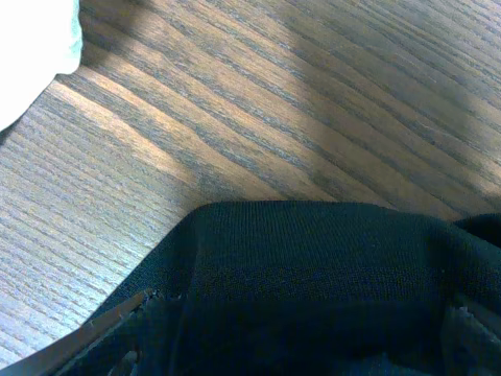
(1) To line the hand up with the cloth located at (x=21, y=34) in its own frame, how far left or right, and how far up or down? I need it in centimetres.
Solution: 9.0 to the left, then 6.9 up
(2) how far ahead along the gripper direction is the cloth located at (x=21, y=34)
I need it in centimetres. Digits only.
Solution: 4.9
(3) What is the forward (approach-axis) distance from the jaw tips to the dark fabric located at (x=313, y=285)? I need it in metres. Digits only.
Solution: 0.009
